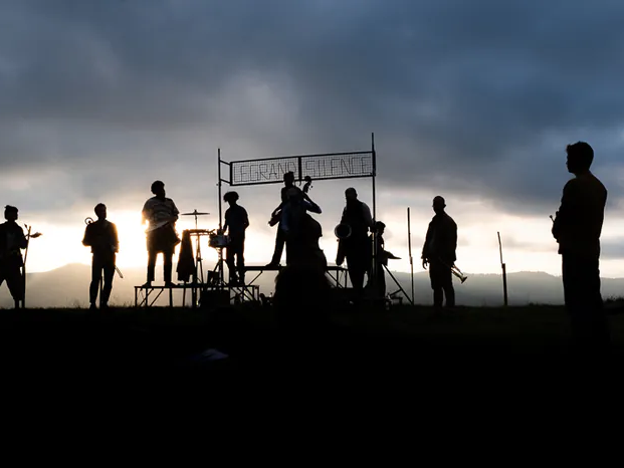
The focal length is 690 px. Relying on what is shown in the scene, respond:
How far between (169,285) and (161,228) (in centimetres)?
101

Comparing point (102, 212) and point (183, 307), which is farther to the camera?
point (183, 307)

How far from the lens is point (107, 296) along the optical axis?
38.6 ft

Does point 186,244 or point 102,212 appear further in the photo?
point 186,244

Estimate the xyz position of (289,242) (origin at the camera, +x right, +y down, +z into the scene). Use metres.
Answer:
(-0.34, 0.13, 10.50)

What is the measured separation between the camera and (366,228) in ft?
41.1

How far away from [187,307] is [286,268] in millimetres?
11310

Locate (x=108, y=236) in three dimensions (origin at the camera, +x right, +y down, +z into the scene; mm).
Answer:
(-3357, 41, 11352)

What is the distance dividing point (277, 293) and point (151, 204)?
9110mm

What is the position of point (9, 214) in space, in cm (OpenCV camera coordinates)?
(-512, -33, 1164)

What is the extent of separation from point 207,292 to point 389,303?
3.71 meters

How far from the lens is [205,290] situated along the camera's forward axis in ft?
42.9

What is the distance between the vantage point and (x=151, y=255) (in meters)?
12.0

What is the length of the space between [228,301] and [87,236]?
125 inches

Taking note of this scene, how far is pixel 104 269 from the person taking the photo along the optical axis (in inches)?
449

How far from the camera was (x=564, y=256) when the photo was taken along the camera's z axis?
20.1 feet

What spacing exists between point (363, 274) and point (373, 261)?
483 mm

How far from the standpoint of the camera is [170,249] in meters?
12.0

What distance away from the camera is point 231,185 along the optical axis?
16.2m

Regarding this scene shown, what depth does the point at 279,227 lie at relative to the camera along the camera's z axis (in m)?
11.2
